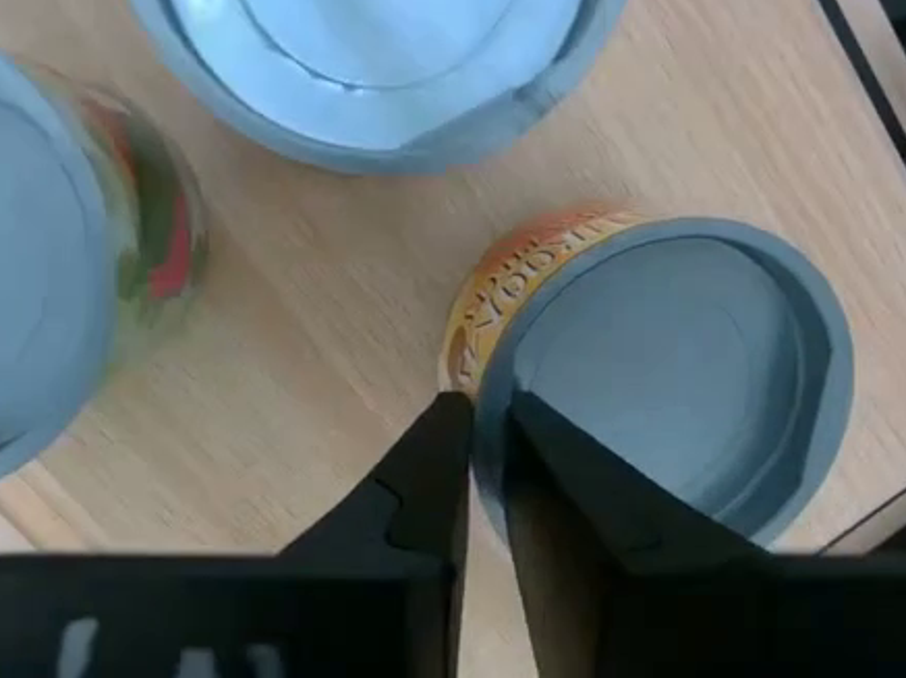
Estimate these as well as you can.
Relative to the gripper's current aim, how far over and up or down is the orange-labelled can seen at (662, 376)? Right: 32mm / up: 3mm
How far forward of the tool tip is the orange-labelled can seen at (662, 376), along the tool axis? 13mm
